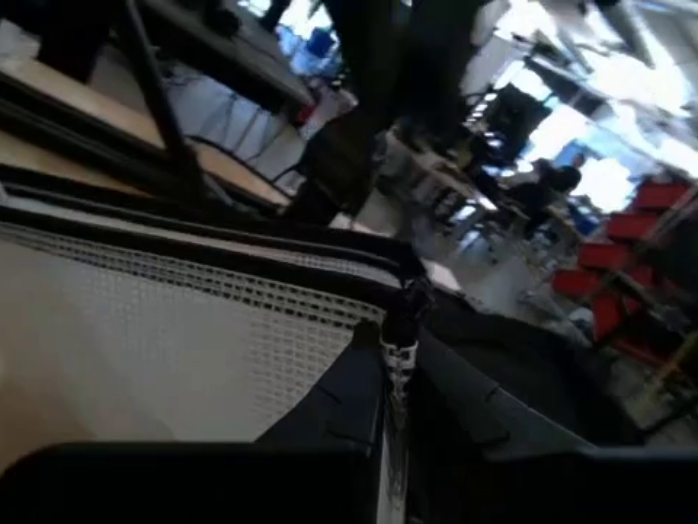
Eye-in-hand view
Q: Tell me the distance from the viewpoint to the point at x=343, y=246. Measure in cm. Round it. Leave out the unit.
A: 12
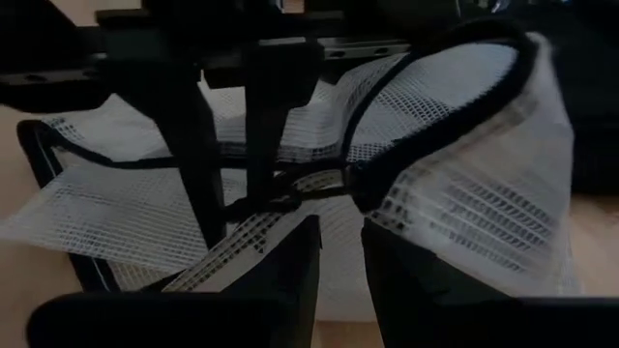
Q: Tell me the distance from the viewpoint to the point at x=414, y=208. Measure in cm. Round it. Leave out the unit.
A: 11
